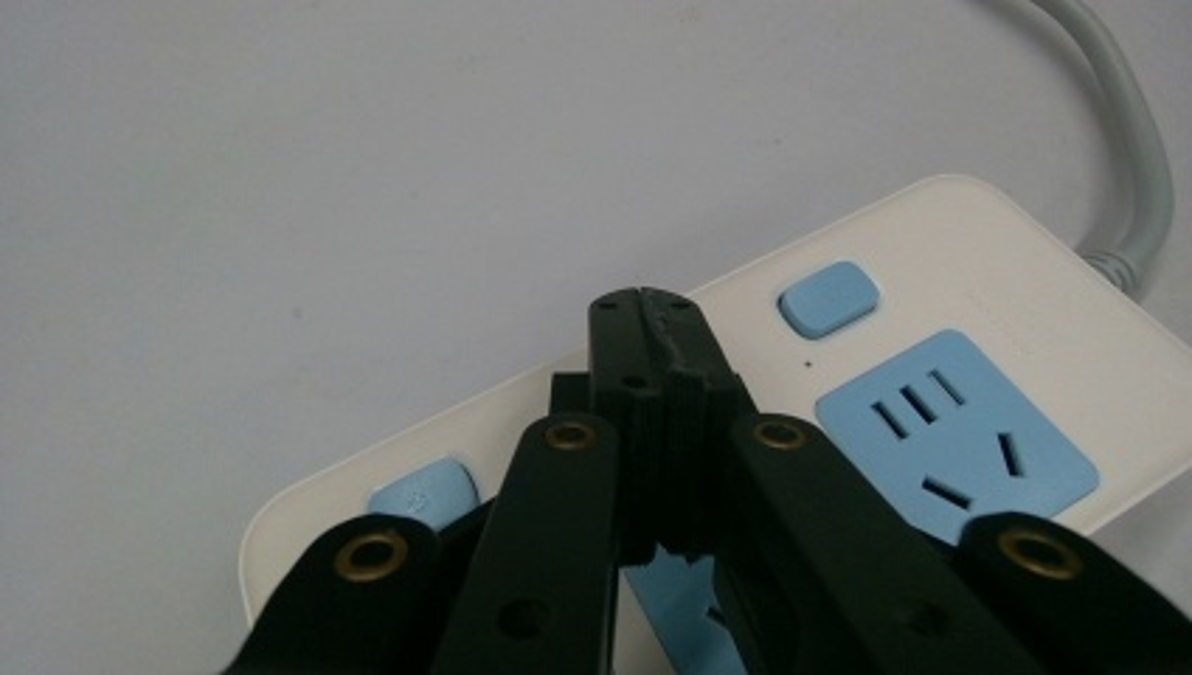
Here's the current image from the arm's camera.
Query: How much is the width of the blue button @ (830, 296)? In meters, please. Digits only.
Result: 0.01
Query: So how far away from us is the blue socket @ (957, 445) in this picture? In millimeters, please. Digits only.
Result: 103
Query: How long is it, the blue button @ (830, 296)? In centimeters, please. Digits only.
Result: 2
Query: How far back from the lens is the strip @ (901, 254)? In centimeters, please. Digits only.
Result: 12
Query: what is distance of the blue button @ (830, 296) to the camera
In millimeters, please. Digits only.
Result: 117
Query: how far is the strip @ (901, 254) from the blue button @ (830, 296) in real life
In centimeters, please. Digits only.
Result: 2
